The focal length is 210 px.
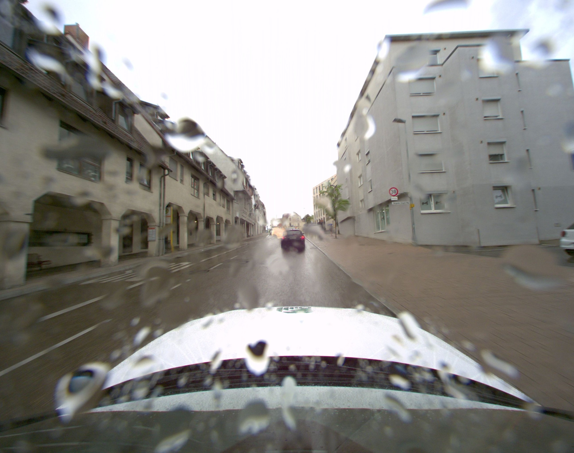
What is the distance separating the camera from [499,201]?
1301 centimetres

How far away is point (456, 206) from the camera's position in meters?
14.1

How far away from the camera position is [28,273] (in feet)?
22.9

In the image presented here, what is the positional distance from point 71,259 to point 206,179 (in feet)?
43.7

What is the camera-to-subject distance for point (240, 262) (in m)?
9.87

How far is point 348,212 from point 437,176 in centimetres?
1431

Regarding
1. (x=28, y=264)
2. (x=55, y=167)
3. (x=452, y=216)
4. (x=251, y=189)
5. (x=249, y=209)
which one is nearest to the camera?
(x=28, y=264)

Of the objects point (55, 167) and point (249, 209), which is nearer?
point (55, 167)

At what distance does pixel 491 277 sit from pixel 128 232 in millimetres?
19429

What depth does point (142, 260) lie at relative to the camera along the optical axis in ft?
40.8

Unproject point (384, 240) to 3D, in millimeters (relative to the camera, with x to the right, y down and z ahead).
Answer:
(7599, 1261, 17382)

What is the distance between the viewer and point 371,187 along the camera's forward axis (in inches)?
813

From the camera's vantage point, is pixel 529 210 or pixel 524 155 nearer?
pixel 529 210

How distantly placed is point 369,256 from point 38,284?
1251cm

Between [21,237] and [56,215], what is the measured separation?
4901 millimetres

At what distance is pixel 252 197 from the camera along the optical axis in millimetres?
38437

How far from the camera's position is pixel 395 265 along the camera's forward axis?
7.71m

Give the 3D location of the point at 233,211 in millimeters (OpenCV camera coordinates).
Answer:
(-8675, -2062, 32385)

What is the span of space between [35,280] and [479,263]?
15.2 m

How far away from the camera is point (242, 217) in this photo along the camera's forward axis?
35155 millimetres

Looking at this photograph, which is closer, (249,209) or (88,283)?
(88,283)

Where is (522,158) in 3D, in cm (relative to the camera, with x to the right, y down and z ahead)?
(1399, -401, 1298)

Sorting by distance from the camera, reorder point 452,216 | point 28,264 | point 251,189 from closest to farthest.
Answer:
point 28,264
point 452,216
point 251,189
